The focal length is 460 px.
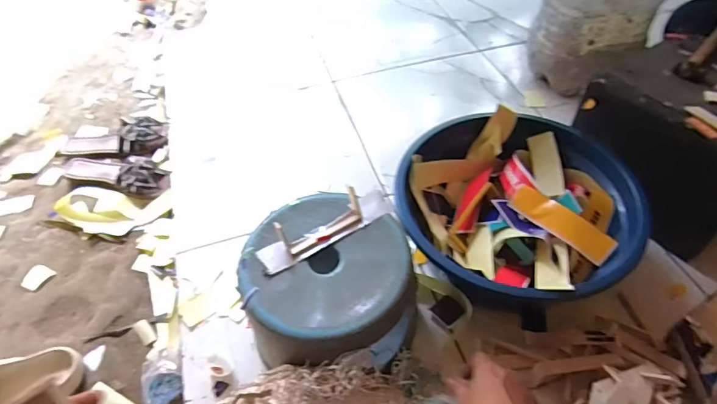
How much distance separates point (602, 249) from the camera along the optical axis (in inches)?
25.43

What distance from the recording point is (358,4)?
1.341 m

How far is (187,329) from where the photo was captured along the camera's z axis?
2.347 ft

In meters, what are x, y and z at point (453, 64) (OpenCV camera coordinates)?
(0.233, -0.338, 1.127)

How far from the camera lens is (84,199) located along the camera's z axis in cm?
102.6

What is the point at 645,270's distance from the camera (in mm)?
706

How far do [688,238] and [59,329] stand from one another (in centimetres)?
109.3

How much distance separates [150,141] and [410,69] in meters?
0.655

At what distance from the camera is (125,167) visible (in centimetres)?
100.4

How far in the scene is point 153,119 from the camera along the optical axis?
3.736ft

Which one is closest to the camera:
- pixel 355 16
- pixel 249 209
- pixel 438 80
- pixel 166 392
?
pixel 166 392

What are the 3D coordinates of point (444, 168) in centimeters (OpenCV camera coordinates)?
(14.6, -5.6, 77.6)

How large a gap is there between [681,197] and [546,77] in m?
0.406

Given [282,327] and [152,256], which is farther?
[152,256]

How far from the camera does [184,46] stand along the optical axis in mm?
1311

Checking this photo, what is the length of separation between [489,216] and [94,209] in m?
0.838

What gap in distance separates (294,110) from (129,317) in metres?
0.541

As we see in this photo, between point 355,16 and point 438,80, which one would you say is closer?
point 438,80

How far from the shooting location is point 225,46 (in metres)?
1.237

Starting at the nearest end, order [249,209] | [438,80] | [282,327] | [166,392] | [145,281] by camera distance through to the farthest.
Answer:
[282,327], [166,392], [145,281], [249,209], [438,80]

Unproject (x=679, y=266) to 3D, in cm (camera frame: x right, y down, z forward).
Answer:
(51.5, 10.3, 73.5)

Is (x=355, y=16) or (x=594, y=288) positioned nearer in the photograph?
(x=594, y=288)
